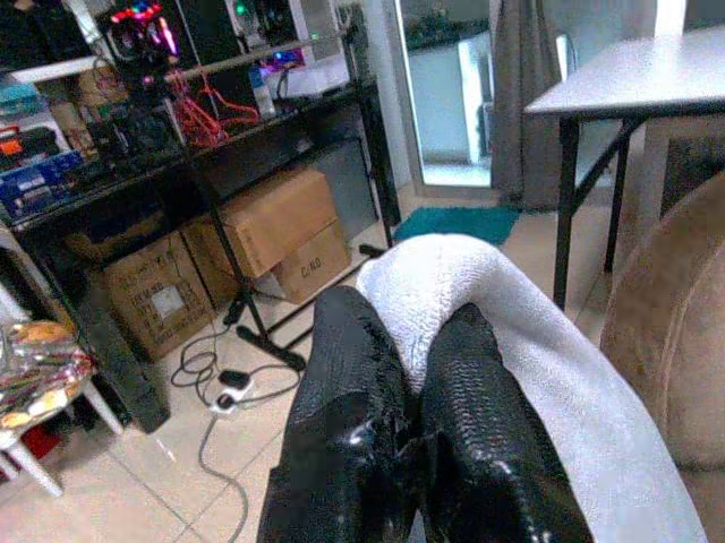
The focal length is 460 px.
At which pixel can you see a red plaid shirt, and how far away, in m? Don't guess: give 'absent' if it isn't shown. absent
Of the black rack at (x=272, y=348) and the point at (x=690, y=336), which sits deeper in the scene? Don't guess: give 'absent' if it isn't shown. black rack at (x=272, y=348)
